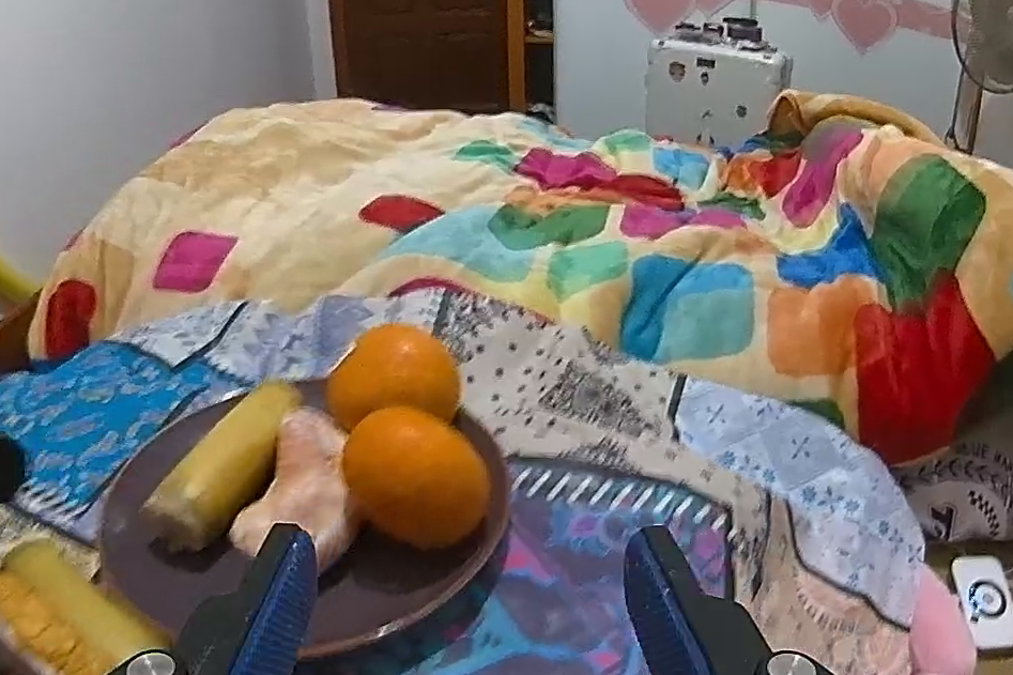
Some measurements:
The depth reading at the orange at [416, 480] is 24.5cm.
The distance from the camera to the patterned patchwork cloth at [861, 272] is 54.5cm.
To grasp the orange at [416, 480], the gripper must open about 6.2cm.
